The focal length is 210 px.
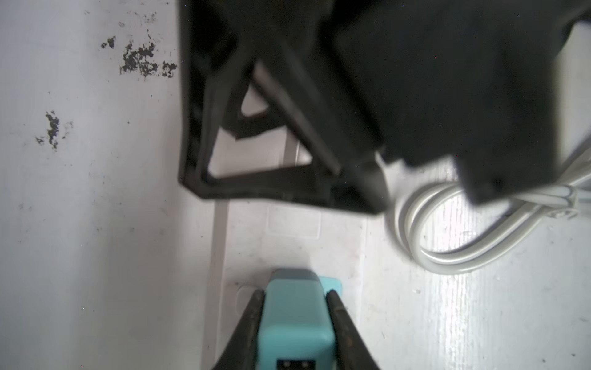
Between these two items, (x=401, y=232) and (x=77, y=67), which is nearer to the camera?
(x=401, y=232)

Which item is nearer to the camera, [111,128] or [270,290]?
[270,290]

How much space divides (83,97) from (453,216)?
283mm

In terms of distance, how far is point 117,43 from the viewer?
16.3 centimetres

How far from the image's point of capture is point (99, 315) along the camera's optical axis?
0.157 meters

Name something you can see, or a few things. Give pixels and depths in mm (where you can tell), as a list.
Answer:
- teal plug (295, 320): 68 mm
- white cable (448, 256)
- strip (288, 244): 112 mm

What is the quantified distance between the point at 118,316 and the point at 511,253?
0.889ft

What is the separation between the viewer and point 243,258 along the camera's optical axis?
11.5 centimetres

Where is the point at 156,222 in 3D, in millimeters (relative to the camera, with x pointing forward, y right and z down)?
(154, -102, 29)

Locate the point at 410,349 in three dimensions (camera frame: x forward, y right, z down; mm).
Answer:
(132, 74, 100)

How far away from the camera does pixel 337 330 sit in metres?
0.070

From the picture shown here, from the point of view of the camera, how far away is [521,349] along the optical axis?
12.5cm

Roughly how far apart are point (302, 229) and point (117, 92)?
175mm

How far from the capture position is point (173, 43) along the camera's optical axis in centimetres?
15.8

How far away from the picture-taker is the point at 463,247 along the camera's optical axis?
5.14 inches

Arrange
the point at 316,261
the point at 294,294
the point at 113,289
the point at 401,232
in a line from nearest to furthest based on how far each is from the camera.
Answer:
the point at 294,294 → the point at 316,261 → the point at 401,232 → the point at 113,289

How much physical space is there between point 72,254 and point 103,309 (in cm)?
4.6

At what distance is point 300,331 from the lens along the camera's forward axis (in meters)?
0.064
